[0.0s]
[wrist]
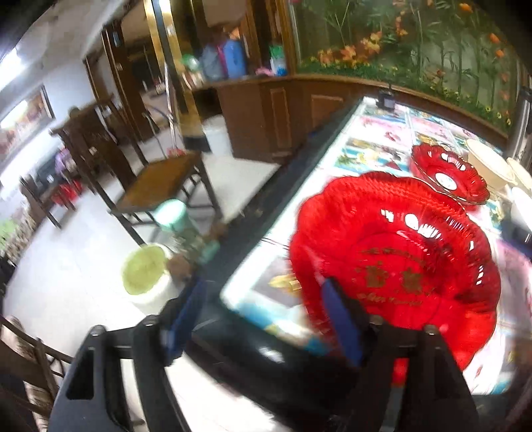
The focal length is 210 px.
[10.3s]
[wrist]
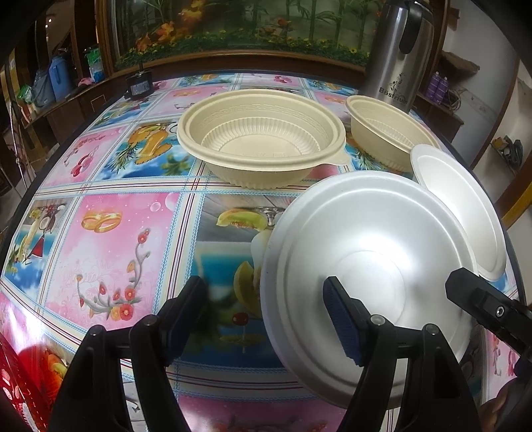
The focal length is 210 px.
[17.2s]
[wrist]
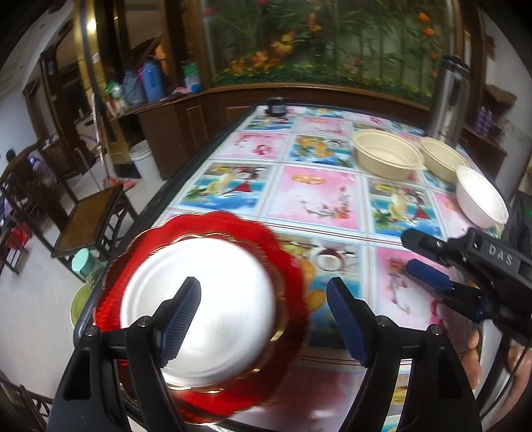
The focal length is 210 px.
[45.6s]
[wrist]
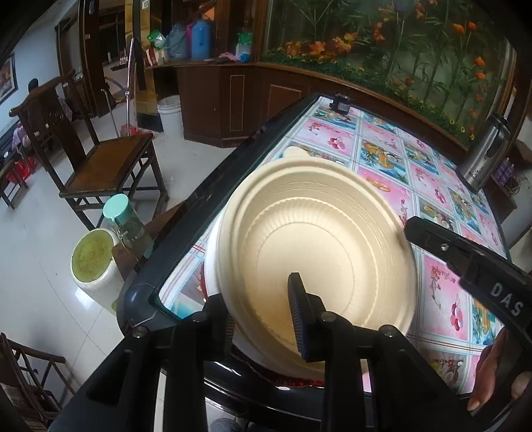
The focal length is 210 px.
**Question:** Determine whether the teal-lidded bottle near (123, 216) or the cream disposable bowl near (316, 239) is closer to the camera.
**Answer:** The cream disposable bowl

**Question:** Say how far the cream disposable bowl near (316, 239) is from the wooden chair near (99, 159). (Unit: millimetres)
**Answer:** 981 millimeters

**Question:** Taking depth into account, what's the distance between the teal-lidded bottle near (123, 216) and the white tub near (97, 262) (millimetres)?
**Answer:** 415 millimeters

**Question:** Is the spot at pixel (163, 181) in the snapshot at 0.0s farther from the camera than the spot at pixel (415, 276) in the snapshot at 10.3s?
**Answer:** Yep

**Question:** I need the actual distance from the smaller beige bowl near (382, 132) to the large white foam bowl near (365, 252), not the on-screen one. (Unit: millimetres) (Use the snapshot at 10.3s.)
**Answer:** 130 millimeters

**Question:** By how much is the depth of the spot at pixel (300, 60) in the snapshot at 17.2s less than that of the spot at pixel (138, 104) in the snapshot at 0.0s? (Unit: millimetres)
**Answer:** 1460 millimeters

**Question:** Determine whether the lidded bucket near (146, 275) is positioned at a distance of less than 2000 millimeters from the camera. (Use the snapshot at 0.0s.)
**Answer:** Yep

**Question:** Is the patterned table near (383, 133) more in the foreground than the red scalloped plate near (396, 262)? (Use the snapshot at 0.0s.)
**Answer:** Nope

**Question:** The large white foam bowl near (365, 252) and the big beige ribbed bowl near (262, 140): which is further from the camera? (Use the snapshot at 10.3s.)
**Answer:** The big beige ribbed bowl

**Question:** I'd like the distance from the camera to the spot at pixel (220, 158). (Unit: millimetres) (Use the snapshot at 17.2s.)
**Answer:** 382 millimeters

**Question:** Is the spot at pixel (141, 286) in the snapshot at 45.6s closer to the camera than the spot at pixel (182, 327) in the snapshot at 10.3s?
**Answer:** Nope

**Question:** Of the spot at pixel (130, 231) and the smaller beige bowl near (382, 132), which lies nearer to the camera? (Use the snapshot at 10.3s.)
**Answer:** The spot at pixel (130, 231)

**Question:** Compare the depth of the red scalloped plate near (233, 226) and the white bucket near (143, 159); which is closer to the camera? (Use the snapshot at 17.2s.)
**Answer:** The red scalloped plate

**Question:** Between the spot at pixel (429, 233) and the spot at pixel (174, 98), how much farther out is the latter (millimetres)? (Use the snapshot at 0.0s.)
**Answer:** 1418 millimeters

